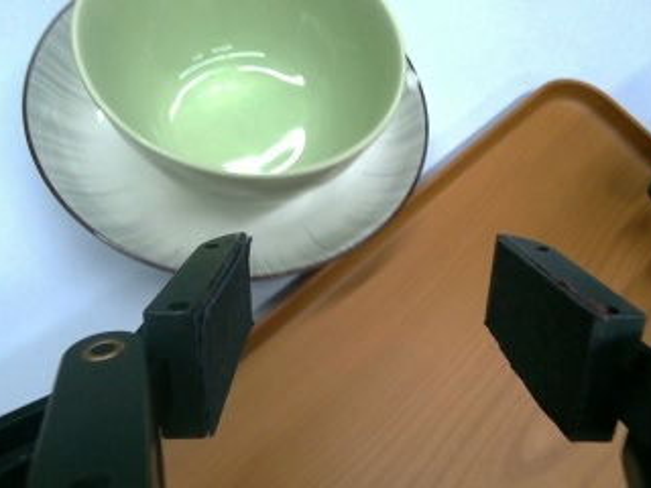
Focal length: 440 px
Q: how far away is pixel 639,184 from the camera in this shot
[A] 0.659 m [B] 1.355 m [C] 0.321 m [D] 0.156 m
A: C
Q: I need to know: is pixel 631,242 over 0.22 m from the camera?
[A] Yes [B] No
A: A
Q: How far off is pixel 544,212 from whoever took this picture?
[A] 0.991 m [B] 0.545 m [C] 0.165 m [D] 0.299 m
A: D
